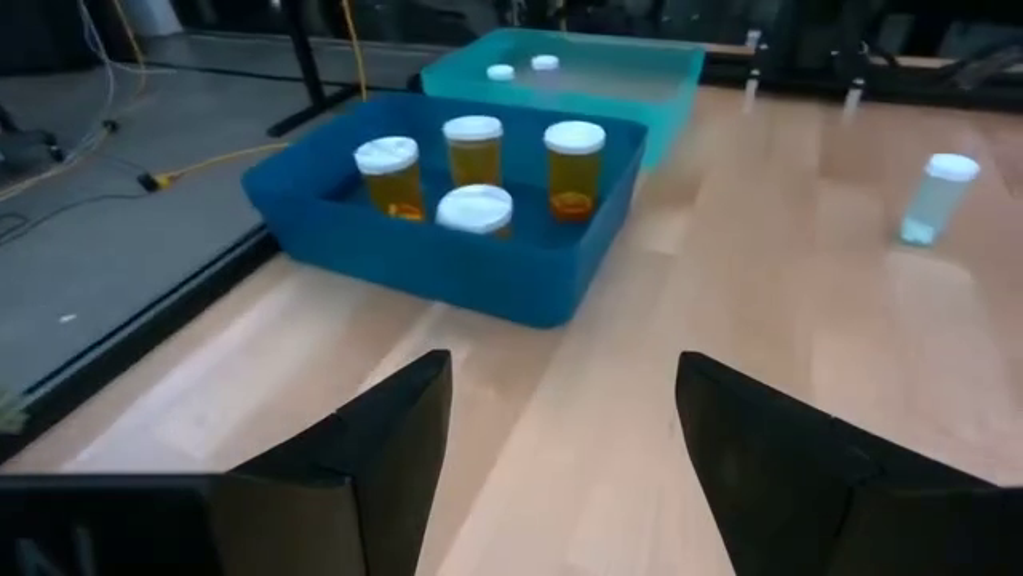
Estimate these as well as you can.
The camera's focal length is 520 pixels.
Depth estimate for the bottle located at (950, 173), please. Measure in cm. Number only.
34.0
how far is it the blue bin located at (520, 277) to the bottle located at (950, 173)
Measure in cm. Number only.
29.8
Can the hand, opened 6.1 centimetres, get around the bottle located at (950, 173)? Answer yes or no.
Yes.
